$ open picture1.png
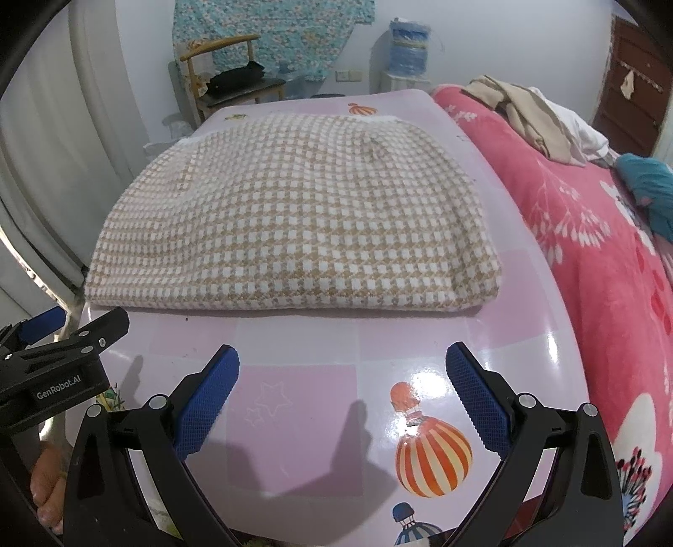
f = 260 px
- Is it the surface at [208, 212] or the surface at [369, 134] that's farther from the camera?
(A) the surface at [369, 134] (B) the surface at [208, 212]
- (A)
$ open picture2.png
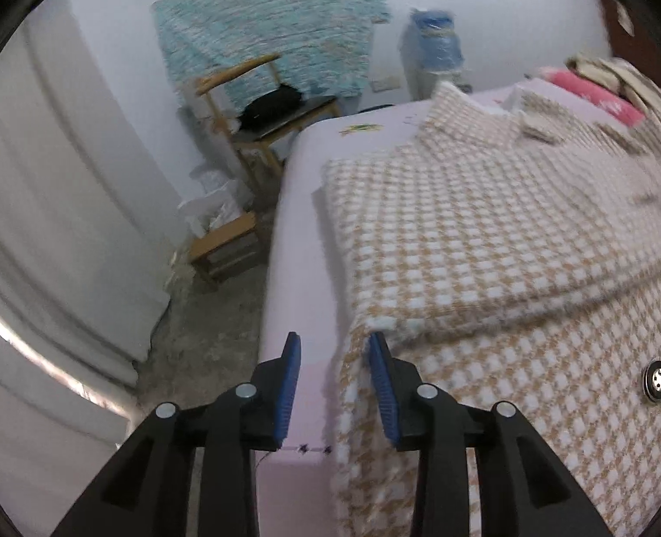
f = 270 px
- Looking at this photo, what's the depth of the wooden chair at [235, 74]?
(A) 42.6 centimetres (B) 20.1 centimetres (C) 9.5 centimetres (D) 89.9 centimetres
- (D)
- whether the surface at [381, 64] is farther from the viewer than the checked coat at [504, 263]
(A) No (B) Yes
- (B)
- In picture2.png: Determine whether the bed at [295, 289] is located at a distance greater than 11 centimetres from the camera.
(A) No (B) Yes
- (B)
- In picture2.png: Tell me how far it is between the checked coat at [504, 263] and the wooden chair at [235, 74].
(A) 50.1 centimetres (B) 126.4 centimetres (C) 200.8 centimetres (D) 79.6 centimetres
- (B)
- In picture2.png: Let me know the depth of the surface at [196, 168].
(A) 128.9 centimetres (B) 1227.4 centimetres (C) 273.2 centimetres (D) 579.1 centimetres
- (A)
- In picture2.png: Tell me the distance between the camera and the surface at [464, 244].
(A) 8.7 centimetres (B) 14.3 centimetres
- (B)
